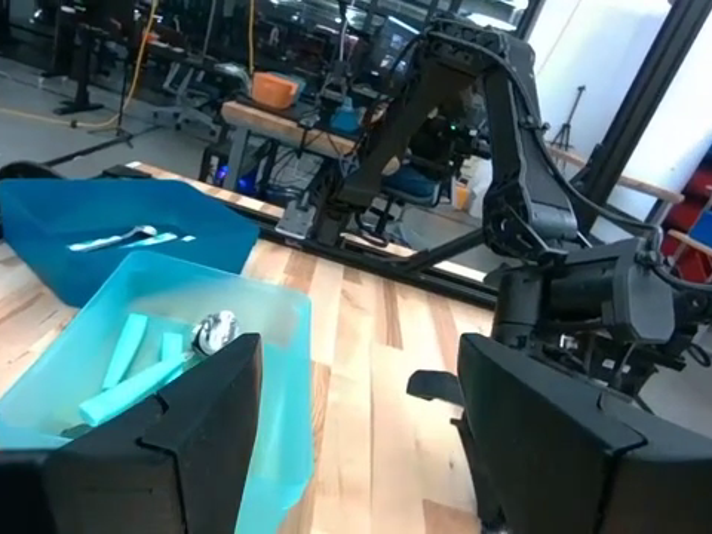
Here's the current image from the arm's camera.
the surface at x=272, y=94 to the surface at x=263, y=427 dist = 1.99 m
3D distance between the surface at x=689, y=233 and the surface at x=359, y=94 = 3.05 m
the surface at x=263, y=427 camera depth = 0.39 m
the surface at x=287, y=221 observed depth = 0.80 m
proximity winner the surface at x=689, y=233 vs the surface at x=441, y=138 = the surface at x=441, y=138
sensor-to-surface at x=552, y=45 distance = 4.46 m
